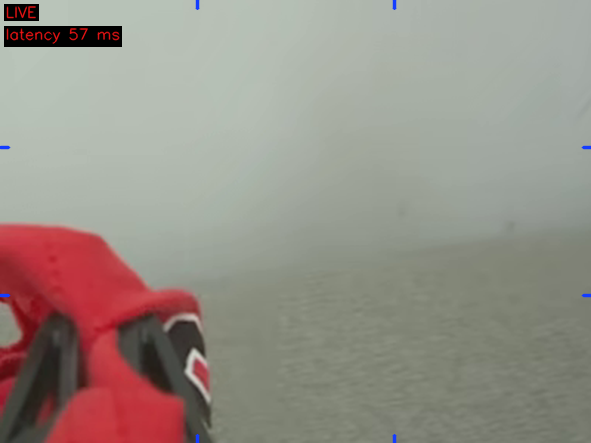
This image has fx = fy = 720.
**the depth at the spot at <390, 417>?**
259 millimeters

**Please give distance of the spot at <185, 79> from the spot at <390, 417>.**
230 millimeters

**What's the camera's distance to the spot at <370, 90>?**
458 millimeters

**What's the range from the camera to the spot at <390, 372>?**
284 millimeters

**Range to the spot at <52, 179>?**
399 millimeters

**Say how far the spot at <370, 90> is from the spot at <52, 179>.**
192 millimeters

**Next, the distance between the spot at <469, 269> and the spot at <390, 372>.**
108 millimeters

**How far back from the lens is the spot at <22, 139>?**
383 millimeters

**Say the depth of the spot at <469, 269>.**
377 millimeters

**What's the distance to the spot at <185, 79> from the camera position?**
409 millimeters

